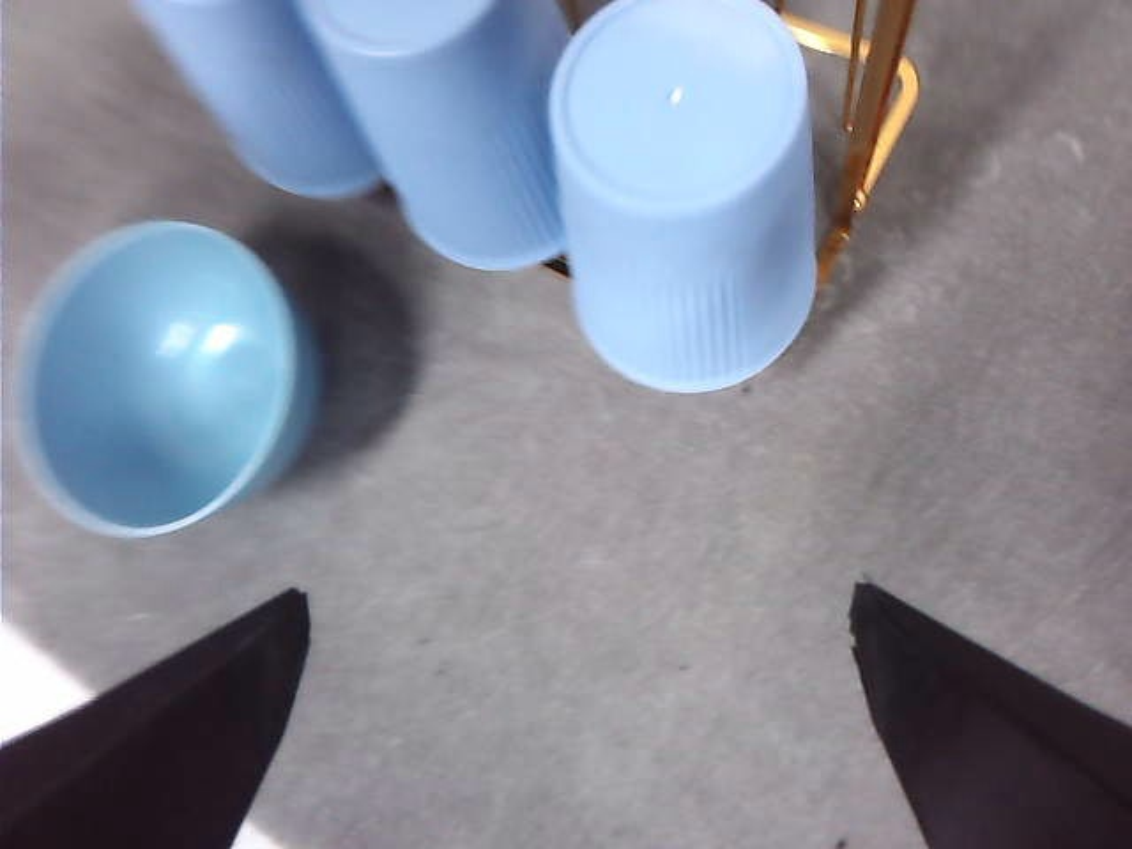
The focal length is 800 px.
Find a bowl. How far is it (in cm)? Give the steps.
Pixel: (170, 375)
Edges: (24, 442), (293, 307)
Size in pixels = sqrt((293 - 24)^2 + (442 - 307)^2) = 301 px
Real size ≈ 12.2 cm
Depth = focal length * real size / size in pixels = 800 * 12.2 / 301 = 32.4 cm
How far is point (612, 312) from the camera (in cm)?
22.4
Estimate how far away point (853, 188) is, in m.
0.272
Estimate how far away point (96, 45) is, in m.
0.406
